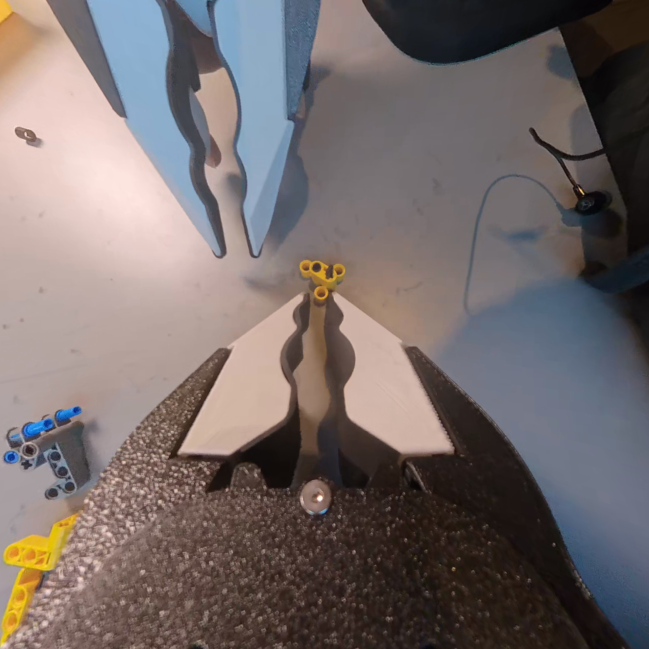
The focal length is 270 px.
Need the farther of the table at <105, 281> and the spot at <244, 346> from the camera. The table at <105, 281>.
Work out how far the table at <105, 281> is from the spot at <569, 490>. (in millimetres) 269 millimetres.
Can you tell me whether the spot at <566, 535> or the spot at <16, 67> is closer to the camera? The spot at <566, 535>.
How much distance separates the camera from the spot at <115, 409>? (in millimetres) 145 millimetres.
How far is the spot at <569, 490> from me, looking through this camera? (in millimetres) 126 millimetres.
I want to know how far the spot at <566, 535> is from the spot at <244, 346>. (in millimetres) 164 millimetres.
In terms of depth, which comes first from the camera: the spot at <404, 32> or the spot at <510, 346>? The spot at <510, 346>.
